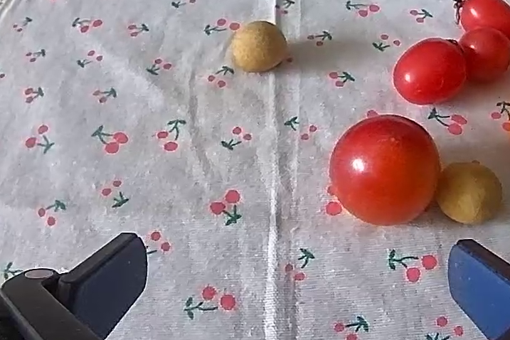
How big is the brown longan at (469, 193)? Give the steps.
Real span ≈ 2.5 cm
Opposite edges: (469, 161), (469, 224)
Apparent span = 224 - 161 = 63 px
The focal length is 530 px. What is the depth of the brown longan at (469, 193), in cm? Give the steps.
Distance from the camera = focal length × real span / apparent span = 530 × 2.5 / 63 = 21.0 cm
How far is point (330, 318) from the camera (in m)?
0.188
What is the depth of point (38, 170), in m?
0.225
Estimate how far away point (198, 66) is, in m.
0.266
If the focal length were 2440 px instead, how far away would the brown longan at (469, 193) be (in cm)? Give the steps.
Distance from the camera = focal length × real span / apparent span = 2440 × 2.5 / 63 = 96.8 cm
